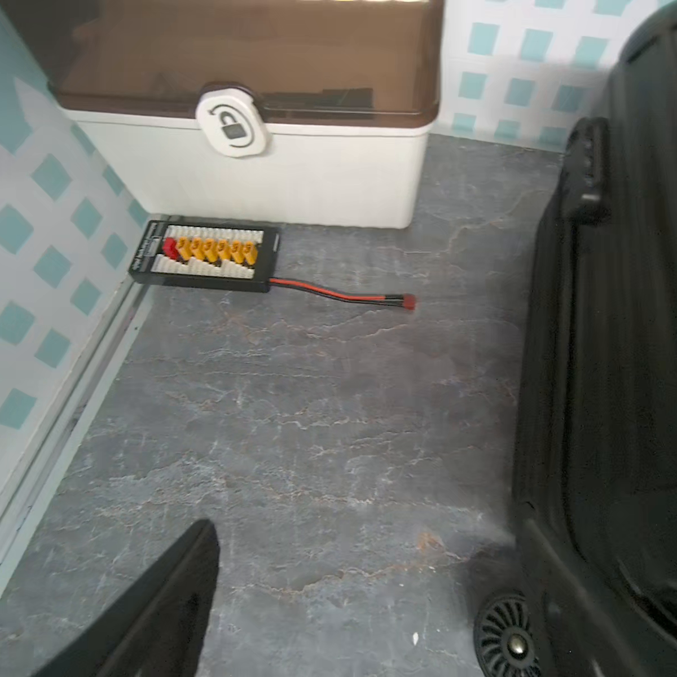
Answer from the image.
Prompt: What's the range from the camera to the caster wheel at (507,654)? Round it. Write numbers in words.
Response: nine inches

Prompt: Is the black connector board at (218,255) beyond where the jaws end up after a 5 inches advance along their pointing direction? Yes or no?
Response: yes

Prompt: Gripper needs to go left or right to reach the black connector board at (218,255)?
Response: left

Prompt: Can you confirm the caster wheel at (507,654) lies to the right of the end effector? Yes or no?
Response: yes

